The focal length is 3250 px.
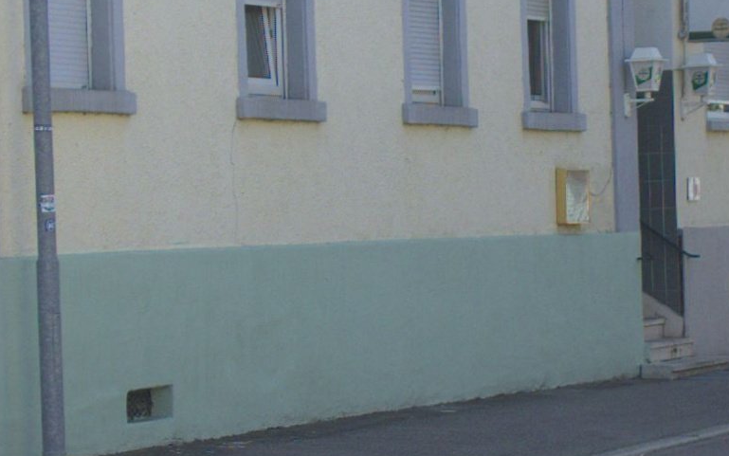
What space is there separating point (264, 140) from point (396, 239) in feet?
7.07

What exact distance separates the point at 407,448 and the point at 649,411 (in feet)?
12.3

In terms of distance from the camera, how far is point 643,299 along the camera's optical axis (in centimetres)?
2784

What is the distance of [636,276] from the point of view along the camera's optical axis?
2771 centimetres

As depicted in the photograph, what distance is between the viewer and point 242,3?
21518 mm

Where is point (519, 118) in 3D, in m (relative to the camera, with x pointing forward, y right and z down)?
(25.63, 1.22, -0.86)

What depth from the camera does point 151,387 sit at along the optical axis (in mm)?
20193

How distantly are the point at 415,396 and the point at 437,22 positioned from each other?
113 inches

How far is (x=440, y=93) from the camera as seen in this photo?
24.6 meters

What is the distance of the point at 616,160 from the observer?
90.2ft

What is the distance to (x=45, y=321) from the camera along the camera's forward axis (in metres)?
19.1

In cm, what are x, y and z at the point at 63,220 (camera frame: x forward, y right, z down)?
(1930, -179, -4)

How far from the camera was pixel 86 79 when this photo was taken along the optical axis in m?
20.0

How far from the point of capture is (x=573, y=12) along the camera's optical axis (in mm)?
27149

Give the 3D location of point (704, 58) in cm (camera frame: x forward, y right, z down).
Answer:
(2960, 308, -152)

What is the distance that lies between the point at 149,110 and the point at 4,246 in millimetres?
1945
